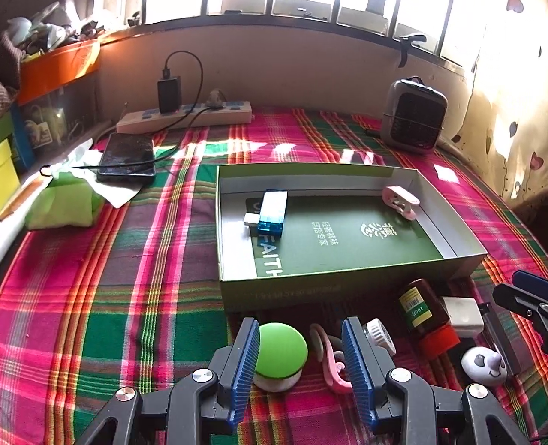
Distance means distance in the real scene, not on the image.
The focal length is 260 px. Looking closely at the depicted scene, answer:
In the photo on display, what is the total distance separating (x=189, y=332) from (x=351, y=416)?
0.390 feet

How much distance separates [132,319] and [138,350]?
0.026 meters

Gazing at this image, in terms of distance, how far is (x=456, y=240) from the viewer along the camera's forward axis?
236 mm

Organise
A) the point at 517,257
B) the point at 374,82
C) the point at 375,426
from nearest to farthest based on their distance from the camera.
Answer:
1. the point at 375,426
2. the point at 517,257
3. the point at 374,82

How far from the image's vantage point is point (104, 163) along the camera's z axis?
0.906ft

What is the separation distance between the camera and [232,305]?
0.550 ft

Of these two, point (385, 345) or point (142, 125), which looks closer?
point (385, 345)

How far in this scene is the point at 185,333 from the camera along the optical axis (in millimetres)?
162

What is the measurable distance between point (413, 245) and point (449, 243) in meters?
0.053

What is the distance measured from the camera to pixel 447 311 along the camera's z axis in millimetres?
160

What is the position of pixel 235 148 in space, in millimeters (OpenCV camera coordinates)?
(-57, -108, 371)

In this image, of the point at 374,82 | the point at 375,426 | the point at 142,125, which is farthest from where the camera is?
the point at 374,82

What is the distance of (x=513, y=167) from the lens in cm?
44.7

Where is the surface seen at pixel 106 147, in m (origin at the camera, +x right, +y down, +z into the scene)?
(-0.239, -0.114, 0.311)

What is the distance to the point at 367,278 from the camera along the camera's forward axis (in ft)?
0.570

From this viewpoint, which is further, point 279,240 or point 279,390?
point 279,240

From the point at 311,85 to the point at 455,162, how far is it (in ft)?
1.191

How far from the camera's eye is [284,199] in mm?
252

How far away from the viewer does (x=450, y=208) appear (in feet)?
0.807

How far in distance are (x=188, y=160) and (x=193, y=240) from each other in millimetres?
158

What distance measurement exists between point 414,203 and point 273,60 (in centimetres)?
44.8

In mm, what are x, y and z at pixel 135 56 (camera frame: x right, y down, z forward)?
(-319, -386, 454)

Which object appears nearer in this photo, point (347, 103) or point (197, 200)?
point (197, 200)
